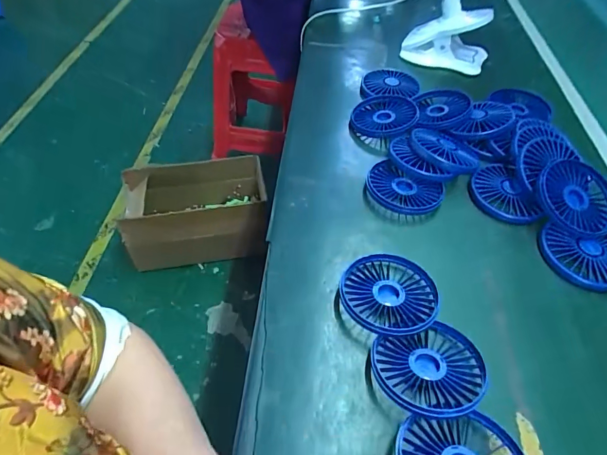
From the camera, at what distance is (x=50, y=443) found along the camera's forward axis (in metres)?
0.181

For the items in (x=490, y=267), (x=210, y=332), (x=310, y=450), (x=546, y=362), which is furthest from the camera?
(x=210, y=332)

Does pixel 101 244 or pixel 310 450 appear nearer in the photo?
pixel 310 450

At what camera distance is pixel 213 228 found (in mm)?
1068

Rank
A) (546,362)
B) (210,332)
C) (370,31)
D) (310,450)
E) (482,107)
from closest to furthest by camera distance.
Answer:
(310,450) → (546,362) → (482,107) → (370,31) → (210,332)

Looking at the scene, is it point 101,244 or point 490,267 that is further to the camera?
point 101,244

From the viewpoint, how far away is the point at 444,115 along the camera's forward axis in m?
0.531

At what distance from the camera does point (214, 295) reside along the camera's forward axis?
1147 millimetres

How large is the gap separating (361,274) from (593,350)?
0.213m

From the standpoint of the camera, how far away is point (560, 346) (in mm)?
343

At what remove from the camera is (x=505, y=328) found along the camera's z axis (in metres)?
0.351

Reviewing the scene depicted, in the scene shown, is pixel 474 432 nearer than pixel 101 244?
Yes

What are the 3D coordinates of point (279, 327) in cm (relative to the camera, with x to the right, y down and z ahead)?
(-2.1, 8.9, 34.6)

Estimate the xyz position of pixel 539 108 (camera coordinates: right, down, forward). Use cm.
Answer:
(34.1, -17.1, 55.7)

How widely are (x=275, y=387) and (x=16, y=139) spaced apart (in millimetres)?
1591

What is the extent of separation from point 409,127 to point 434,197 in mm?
110

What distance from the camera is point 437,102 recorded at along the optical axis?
570 millimetres

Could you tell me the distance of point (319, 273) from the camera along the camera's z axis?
1.250ft

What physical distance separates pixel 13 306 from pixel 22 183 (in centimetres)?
150.9

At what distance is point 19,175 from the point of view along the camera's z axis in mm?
1424

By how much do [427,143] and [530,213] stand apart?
140 mm

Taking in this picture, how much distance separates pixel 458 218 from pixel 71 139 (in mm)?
1408

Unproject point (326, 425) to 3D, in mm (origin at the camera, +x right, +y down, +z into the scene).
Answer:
(18, 151, 294)
